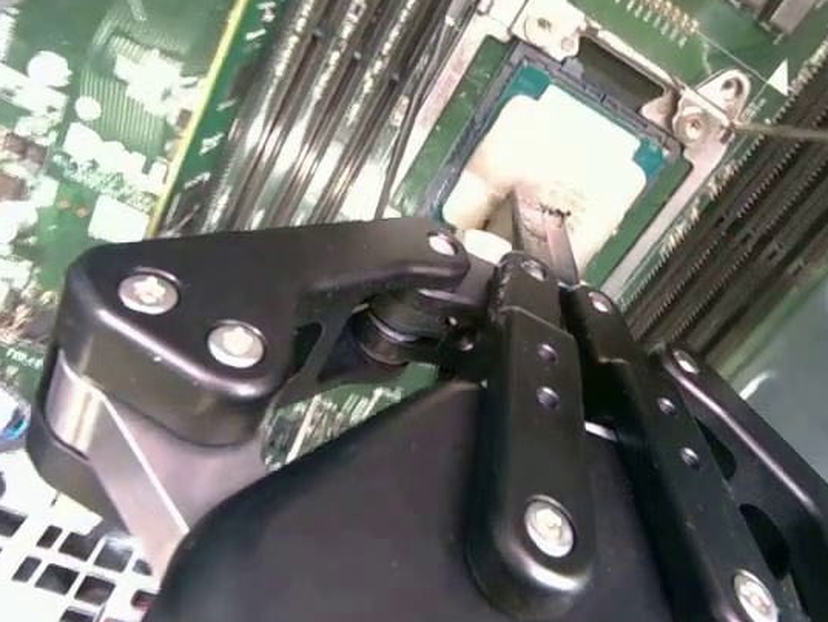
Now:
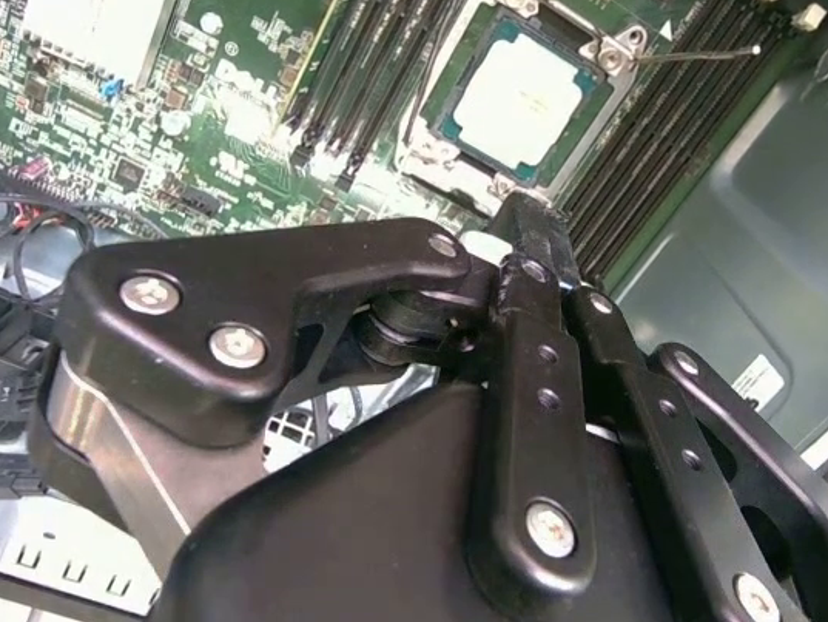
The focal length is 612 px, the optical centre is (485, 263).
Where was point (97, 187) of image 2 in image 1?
out of view
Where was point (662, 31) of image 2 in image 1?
[772, 80]
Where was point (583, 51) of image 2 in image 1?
[648, 112]
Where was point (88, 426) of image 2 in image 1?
on the gripper
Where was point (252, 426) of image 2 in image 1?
on the gripper
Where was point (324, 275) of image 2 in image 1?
on the gripper
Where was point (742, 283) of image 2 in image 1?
out of view
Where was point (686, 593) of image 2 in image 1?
on the gripper
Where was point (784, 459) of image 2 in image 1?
on the gripper
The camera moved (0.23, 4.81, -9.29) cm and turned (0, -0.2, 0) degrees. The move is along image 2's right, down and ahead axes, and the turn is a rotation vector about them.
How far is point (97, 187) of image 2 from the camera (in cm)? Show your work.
Same point in image 1: out of view, so can't triangulate
Depth ≈ 27.2 cm
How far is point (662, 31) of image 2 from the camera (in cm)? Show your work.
Same point in image 1: (772, 80)
Lens distortion: small
Without the rotation = (772, 80) rotated by (0, 0.2, 0) degrees = (775, 80)
Shift in x = 775 - 662 = 113 px
Pixels from centre = 775 - 485 = 290 px
Depth = (focal length · move right - pixels from centre · move ahead) / shift = (612 · 0.23 - 290 · (-9.29)) / 113 = (140.76 - (-2694.1)) / 113 = 2834.86 / 113 = 25.1 cm
